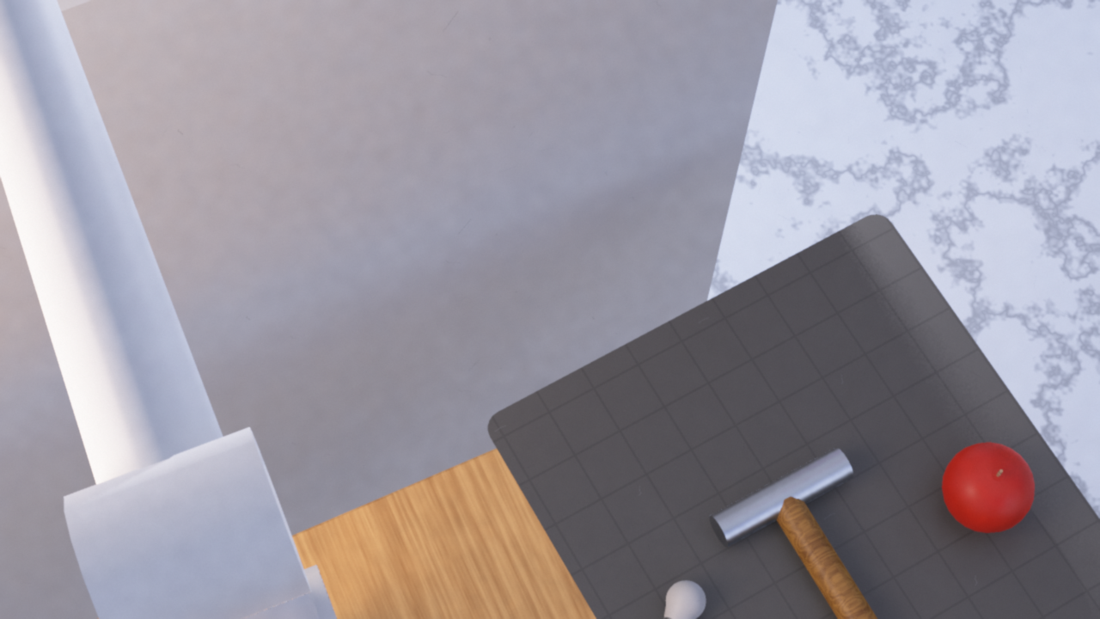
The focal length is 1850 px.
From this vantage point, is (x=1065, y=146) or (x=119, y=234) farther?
(x=1065, y=146)

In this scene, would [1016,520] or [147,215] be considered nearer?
[147,215]

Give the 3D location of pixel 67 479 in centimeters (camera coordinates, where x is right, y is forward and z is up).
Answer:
(-41.9, 161.1, -14.7)

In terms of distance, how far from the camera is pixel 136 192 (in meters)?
1.232

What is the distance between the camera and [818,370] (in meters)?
1.438

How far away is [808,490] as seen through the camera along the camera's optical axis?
1.376 meters

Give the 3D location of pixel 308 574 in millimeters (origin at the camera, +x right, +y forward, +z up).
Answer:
(-150, 1152, -165)

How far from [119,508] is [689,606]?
2.668 ft

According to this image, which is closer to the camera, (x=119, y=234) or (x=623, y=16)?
(x=119, y=234)

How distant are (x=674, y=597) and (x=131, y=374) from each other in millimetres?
781

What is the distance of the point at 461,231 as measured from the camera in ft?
4.960

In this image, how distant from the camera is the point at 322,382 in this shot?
1668 millimetres

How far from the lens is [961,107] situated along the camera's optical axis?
89.50 inches

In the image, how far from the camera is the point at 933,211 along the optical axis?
221.9 cm

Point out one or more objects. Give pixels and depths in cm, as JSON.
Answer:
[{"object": "hammer", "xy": [800, 527], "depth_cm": 136.4}]

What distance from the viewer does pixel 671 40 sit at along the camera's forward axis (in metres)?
1.374

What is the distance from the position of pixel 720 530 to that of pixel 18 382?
540mm

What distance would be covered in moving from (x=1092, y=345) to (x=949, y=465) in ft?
2.809
